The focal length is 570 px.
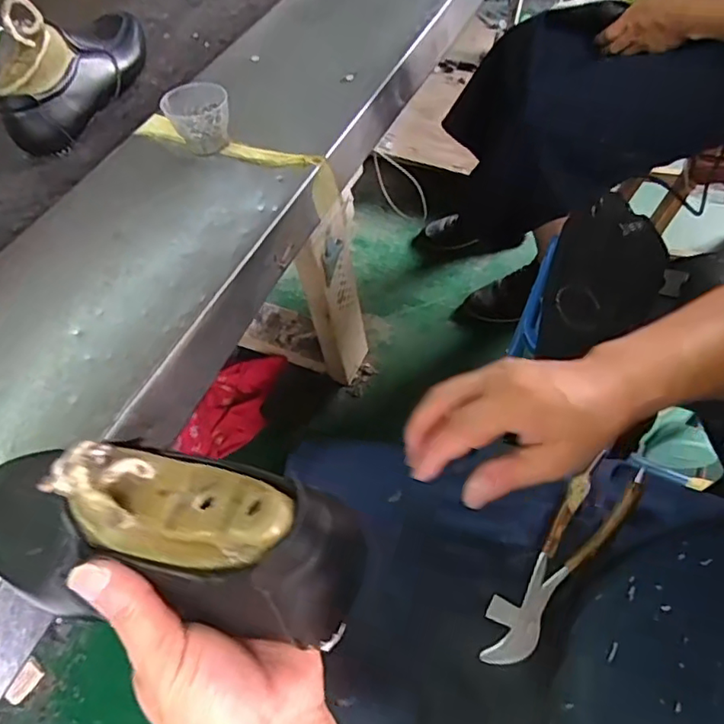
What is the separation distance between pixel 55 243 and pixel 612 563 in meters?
0.57

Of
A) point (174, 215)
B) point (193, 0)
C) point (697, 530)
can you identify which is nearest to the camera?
point (697, 530)

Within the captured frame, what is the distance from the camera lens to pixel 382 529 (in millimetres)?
508

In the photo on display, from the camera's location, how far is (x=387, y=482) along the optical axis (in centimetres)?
52.7

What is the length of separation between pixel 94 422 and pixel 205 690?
0.25 metres

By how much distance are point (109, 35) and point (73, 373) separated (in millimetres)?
497

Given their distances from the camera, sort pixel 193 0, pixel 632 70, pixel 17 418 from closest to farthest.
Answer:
pixel 17 418 < pixel 632 70 < pixel 193 0

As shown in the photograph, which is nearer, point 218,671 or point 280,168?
point 218,671

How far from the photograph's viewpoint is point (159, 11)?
2.909 ft

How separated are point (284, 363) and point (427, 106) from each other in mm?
903

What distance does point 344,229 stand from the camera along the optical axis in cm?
93.2

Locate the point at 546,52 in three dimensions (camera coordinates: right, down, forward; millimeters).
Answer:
(297, -498, 887)

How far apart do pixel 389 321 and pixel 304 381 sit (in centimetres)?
26.2

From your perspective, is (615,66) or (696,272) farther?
(615,66)

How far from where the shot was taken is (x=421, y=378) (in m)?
1.25

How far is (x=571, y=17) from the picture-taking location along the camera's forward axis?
89.3 cm

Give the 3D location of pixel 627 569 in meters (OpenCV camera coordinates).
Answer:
(0.192, 0.149, 0.405)

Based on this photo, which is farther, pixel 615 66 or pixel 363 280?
pixel 363 280

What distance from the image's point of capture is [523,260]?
1347 mm

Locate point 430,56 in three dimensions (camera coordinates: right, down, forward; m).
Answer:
(0.091, -0.402, 0.738)

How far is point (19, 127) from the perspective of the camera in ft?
2.22

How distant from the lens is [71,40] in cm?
71.7

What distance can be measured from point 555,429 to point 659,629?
0.412 ft
